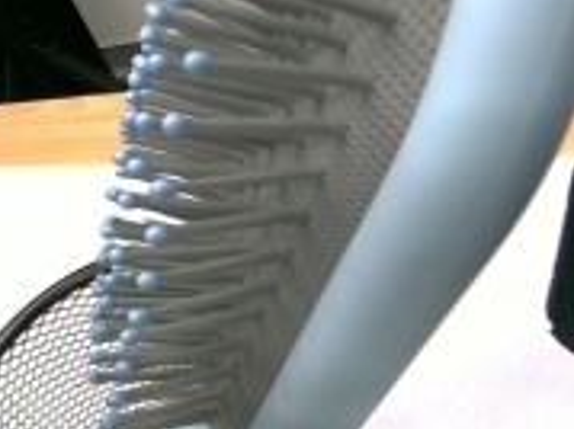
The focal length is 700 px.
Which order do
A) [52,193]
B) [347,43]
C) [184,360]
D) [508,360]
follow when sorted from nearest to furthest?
[347,43] < [184,360] < [508,360] < [52,193]

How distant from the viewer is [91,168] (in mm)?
404

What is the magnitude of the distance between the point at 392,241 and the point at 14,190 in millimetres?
392

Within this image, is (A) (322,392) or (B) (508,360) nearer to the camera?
(A) (322,392)

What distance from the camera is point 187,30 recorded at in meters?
0.067

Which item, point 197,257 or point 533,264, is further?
point 533,264

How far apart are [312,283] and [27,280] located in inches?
12.50

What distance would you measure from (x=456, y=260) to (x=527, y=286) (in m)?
0.201

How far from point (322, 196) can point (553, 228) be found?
22.4 cm

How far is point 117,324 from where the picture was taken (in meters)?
0.081

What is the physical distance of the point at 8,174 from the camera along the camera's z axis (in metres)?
0.433

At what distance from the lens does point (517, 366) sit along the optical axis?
23.9 centimetres

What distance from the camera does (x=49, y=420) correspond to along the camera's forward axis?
7.21 inches

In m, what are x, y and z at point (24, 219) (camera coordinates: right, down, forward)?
(-0.153, 0.003, 0.391)

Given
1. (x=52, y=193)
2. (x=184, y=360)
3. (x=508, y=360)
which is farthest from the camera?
(x=52, y=193)

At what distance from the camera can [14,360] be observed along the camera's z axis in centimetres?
17.9

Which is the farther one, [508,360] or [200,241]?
[508,360]

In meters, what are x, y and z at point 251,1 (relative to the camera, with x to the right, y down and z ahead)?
(-0.003, -0.019, 0.062)

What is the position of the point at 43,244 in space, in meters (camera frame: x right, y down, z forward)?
(-0.133, 0.017, 0.368)

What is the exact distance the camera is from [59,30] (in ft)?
4.627

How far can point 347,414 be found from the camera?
9.0 cm

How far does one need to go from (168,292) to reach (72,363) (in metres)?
0.124
